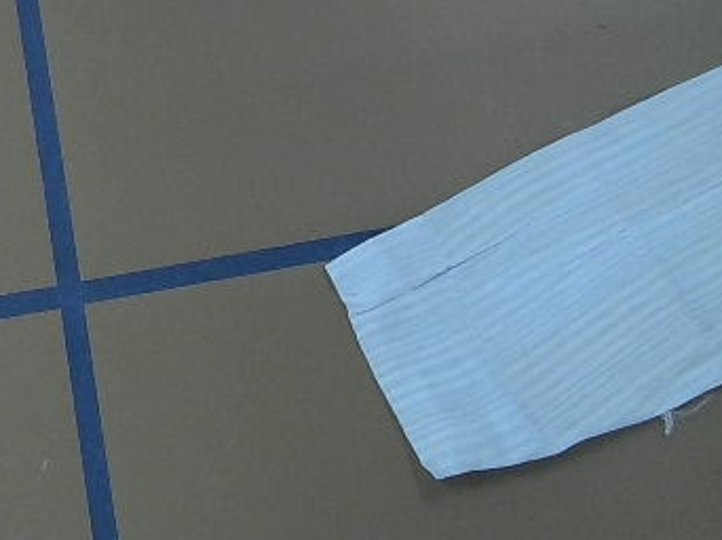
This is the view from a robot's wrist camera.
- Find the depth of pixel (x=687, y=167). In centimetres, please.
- 45.5 centimetres
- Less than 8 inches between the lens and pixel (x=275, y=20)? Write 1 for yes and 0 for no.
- 0
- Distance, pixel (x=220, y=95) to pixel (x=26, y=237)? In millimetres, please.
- 106 millimetres
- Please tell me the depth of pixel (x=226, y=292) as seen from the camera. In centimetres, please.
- 41.7 centimetres
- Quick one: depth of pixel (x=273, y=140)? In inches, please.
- 17.0 inches
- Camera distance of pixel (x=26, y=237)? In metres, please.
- 0.409 metres
